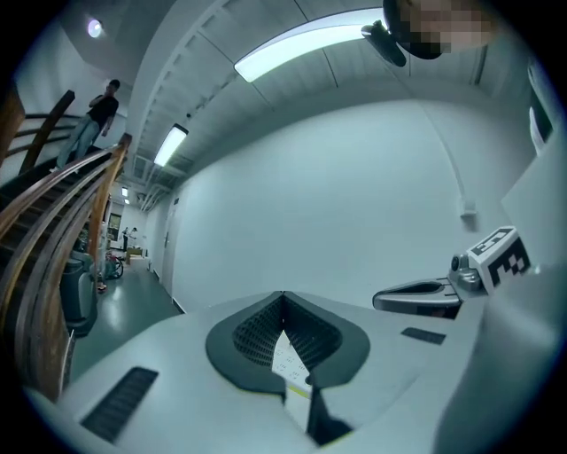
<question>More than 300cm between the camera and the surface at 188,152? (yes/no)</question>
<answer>No</answer>
